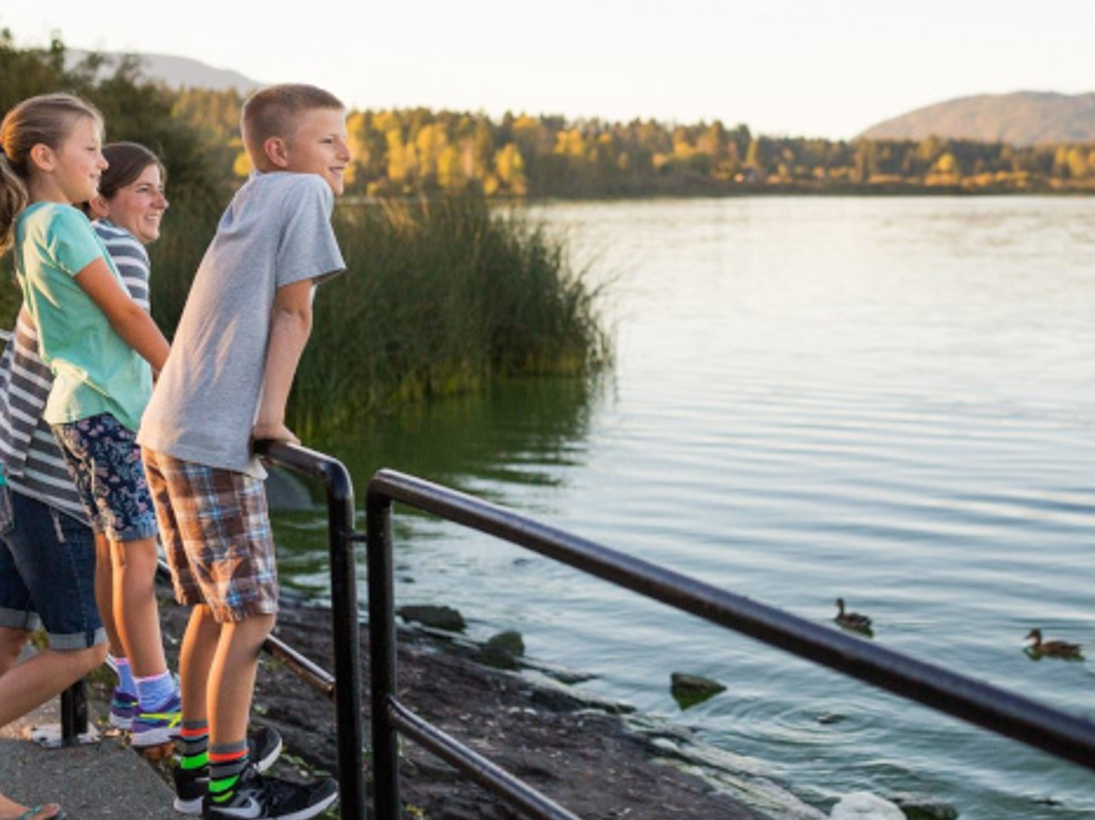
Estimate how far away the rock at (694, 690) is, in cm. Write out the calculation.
Edges: (669, 680), (726, 690)
True size ≈ 31.3 cm
Size in the image = sqrt((726 - 669)^2 + (690 - 680)^2) = 58 px
Focal length ≈ 1660 px
Distance = focal length * true size / size in the image = 1660 * 31.3 / 58 = 895.8 cm
